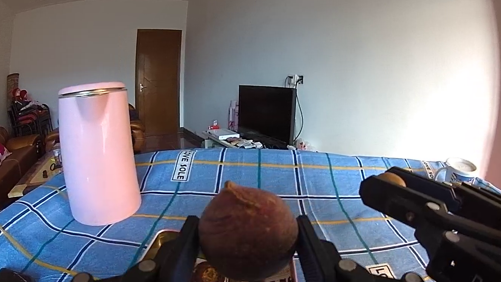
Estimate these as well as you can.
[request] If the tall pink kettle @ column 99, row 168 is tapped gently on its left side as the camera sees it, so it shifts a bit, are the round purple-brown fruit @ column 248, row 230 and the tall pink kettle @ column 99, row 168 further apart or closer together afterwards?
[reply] closer together
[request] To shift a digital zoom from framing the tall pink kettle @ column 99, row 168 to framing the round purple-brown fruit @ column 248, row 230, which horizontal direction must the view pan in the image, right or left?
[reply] right
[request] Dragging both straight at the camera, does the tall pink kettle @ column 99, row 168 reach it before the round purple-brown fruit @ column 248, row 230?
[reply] no
